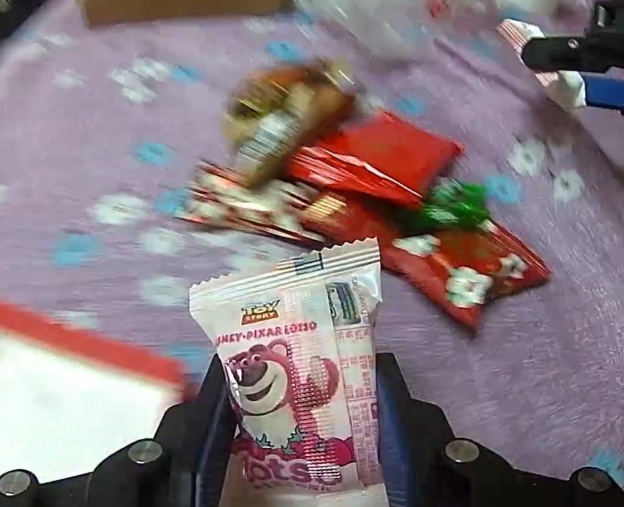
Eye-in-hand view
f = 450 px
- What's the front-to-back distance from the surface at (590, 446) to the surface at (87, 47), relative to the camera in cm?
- 17.2 centimetres
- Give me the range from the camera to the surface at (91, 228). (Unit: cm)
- 21.0 centimetres
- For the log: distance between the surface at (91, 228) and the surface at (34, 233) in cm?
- 3.3 centimetres
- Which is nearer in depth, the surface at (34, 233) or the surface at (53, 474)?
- The surface at (53, 474)
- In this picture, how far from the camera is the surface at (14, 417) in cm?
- 14.0 centimetres
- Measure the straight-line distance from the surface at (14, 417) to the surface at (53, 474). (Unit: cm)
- 3.0 centimetres
